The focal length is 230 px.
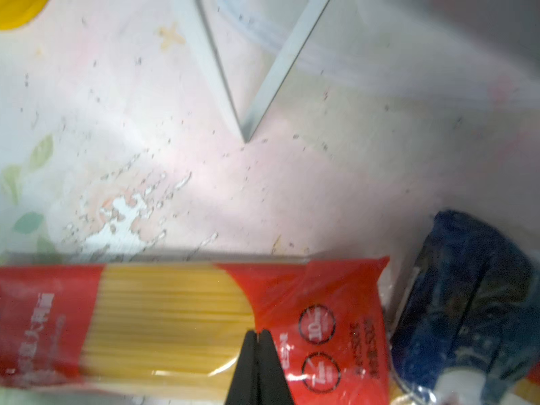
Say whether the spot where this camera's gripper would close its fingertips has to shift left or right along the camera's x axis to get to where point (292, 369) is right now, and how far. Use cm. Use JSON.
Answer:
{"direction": "right", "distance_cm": 1.9}

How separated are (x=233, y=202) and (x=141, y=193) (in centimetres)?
7.4

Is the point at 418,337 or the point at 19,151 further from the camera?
the point at 19,151

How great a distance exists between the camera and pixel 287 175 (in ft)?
0.56

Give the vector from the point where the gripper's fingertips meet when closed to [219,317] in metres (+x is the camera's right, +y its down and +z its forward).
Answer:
(-0.022, 0.008, 0.032)

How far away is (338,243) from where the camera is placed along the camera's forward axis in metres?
0.17

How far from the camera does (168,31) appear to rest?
0.591ft

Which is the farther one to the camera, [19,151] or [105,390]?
[19,151]

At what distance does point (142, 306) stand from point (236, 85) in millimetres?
157

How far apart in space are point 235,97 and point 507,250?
0.623ft

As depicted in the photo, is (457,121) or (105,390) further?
(457,121)

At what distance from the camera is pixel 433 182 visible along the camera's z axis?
6.63 inches

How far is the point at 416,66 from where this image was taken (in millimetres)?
175

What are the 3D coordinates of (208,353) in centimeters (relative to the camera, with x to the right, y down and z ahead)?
(-3.4, 7.7, 12.0)

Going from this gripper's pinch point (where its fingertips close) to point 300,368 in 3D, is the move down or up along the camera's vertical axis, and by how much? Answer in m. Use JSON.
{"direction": "down", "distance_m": 0.030}

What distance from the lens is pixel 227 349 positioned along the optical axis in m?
0.12

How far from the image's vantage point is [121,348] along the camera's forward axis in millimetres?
120

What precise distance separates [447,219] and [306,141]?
97 mm

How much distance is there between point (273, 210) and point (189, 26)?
0.499 feet

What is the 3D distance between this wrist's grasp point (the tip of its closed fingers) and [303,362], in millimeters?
47

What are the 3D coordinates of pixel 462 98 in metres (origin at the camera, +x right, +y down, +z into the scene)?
(0.133, -0.068, 0.173)

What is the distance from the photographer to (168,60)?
0.18m

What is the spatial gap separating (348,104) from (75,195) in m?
0.22

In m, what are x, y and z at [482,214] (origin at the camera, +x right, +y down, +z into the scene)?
(0.143, 0.008, 0.166)

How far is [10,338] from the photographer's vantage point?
0.394 feet
